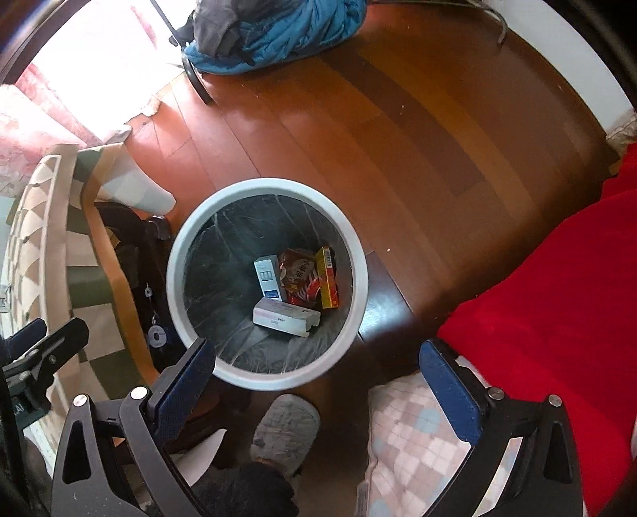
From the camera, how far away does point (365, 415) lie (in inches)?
19.63

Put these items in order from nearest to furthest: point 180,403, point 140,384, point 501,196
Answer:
1. point 180,403
2. point 140,384
3. point 501,196

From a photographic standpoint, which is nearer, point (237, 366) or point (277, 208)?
point (237, 366)

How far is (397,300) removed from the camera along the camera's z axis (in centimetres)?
51.1

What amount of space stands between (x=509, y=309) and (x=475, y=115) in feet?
1.99

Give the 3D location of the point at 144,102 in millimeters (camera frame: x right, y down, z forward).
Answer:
(-679, -673, 617)

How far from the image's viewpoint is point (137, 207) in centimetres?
49.9

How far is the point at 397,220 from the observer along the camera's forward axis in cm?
52.3

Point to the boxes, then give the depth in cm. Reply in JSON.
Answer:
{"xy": [286, 317], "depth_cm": 41.8}

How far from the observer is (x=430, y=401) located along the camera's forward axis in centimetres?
21.5

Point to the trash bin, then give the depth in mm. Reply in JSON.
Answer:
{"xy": [191, 223], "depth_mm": 285}

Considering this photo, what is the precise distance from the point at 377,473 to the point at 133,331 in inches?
15.82

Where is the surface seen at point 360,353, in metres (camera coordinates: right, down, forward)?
(0.098, 0.178, 0.514)

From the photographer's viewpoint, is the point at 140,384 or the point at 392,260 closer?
the point at 140,384

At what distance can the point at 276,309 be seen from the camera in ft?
1.42

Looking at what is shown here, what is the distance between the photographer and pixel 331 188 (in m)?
0.55

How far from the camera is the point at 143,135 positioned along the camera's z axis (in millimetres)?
672

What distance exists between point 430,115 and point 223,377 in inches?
29.68

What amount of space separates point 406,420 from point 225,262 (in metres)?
0.34
